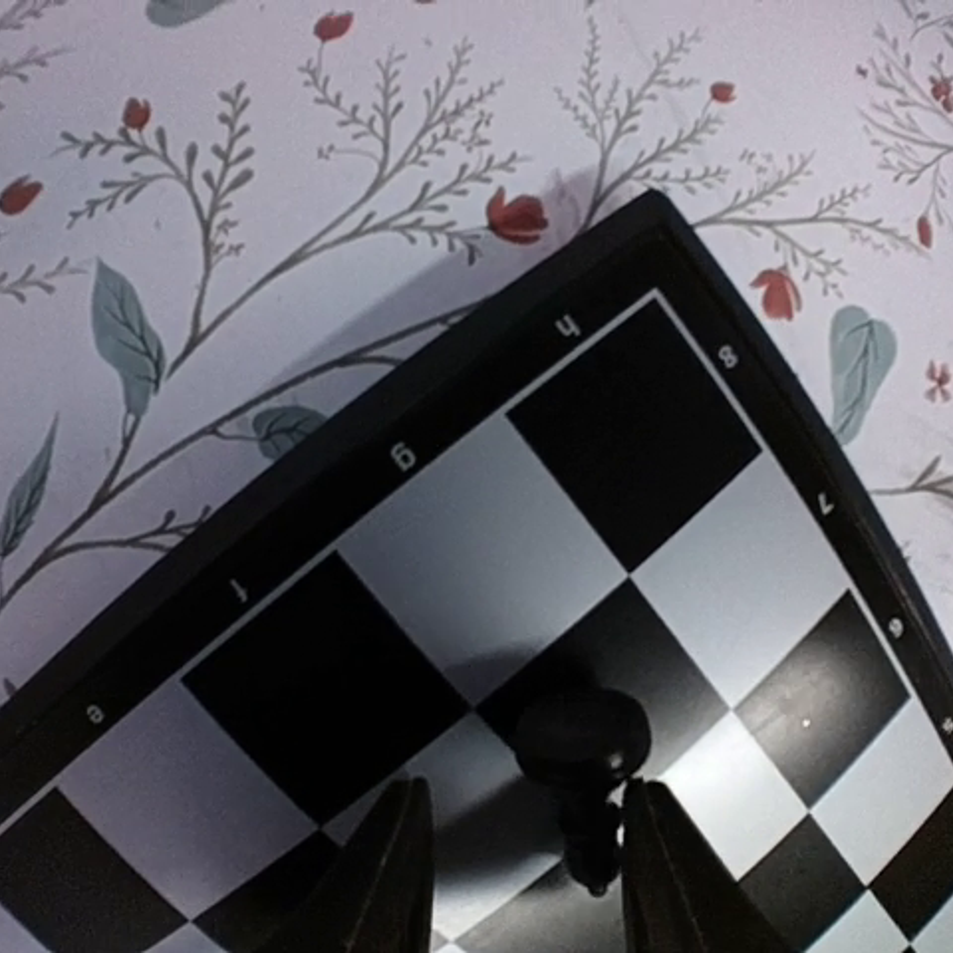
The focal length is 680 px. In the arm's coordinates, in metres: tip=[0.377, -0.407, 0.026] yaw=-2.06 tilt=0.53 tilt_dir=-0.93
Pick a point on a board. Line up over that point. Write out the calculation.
Board: at (596, 491)
Where the gripper would land: (520, 795)
Offset right in the picture ≈ 0.013 m
Offset up in the picture ≈ 0.048 m
Picture right, in the arm's axes = (cos(yaw), sin(yaw)) = (cos(-2.06), sin(-2.06)) = (-0.470, -0.883)
Picture up, in the arm's axes = (-sin(yaw), cos(yaw)) = (0.883, -0.470)
Move = offset right × picture right + offset up × picture up = 0.013 × (-0.470, -0.883) + 0.048 × (0.883, -0.470) = (0.036, -0.034) m
Goal = tip + move = (0.377, -0.407) + (0.036, -0.034) = (0.413, -0.441) m
Length of the move = √(0.036² + (-0.034)²) = 0.050 m
Lined up already (within 0.02 m)? 0.050 ≥ 0.02, so no
